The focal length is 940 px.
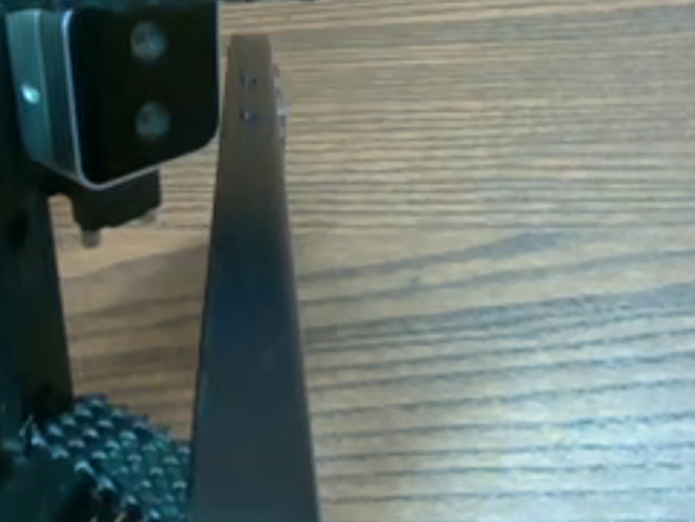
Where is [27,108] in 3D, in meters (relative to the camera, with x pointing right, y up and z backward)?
(-0.066, 0.031, -0.189)

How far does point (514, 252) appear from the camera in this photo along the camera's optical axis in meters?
0.33

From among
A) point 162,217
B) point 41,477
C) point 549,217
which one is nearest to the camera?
point 41,477

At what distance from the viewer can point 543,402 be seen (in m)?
0.30

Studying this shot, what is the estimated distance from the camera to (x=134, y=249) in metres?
0.35

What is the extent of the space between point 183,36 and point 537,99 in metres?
0.18

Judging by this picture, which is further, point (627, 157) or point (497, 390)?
point (627, 157)

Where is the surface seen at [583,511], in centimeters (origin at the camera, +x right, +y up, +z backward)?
(7.1, -7.6, -28.5)

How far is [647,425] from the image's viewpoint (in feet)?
0.96

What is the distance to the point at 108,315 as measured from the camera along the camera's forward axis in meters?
0.34

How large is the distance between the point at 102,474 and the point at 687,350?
0.651 feet

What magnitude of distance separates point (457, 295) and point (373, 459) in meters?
0.06

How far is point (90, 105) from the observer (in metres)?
0.19

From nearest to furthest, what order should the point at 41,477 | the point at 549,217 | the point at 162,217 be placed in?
the point at 41,477 → the point at 549,217 → the point at 162,217

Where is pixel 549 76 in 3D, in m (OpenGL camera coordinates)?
(0.074, 0.068, -0.355)

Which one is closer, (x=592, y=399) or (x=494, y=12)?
(x=592, y=399)

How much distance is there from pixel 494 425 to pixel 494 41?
0.495 ft

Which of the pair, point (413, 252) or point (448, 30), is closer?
point (413, 252)

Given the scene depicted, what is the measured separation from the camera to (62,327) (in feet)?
0.62

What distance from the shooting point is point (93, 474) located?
7.04 inches

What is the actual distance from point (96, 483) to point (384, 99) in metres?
0.22

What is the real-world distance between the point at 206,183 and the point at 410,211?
80 millimetres

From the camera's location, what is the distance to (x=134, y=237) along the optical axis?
0.35 metres
